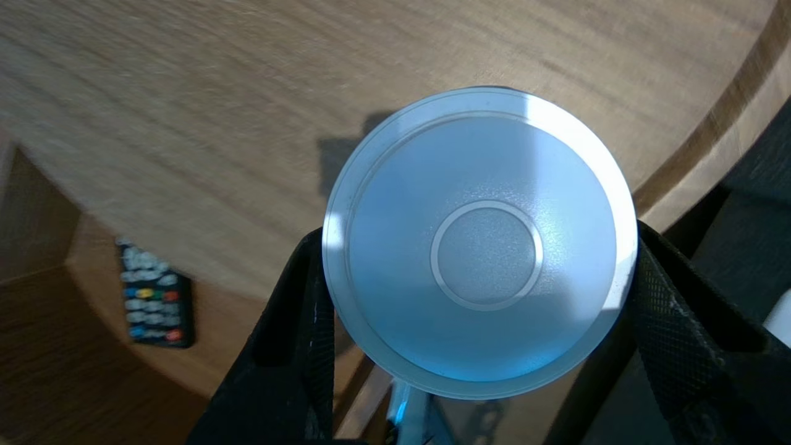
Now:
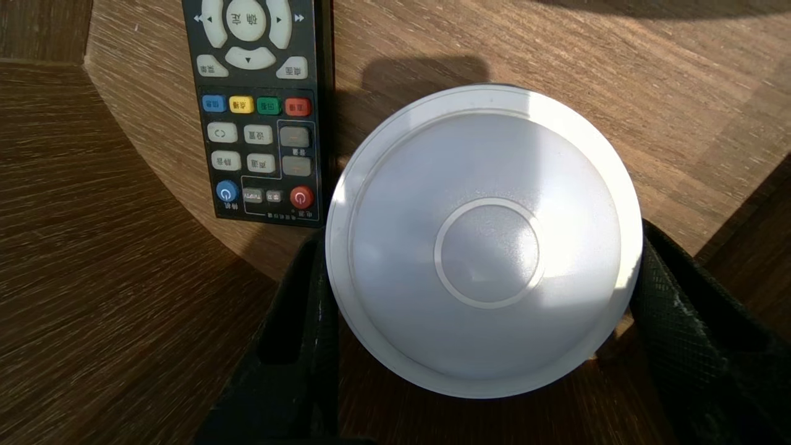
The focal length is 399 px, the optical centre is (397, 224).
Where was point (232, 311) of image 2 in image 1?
[131, 394]
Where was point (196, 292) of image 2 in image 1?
[112, 384]
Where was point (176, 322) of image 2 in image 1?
[98, 401]
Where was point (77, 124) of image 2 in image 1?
[60, 296]
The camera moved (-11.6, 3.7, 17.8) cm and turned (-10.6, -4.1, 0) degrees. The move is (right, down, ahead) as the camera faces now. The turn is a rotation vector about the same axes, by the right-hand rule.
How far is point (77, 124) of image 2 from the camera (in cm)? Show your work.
Same point in image 1: (60, 296)
Lens distortion: small
With the camera's turn undone = (60, 296) rotated by (10.6, 4.1, 0) degrees = (111, 220)
Shift in y = 220 - 124 = 96 px
Pixels from centre = 220 - 224 = -4 px
Depth = (focal length * move down - pixels from centre * move ahead) / shift = (399 * 3.7 - (-4) * 17.8) / 96 = (1476.3 - (-71.2)) / 96 = 1547.5 / 96 = 16.1 cm
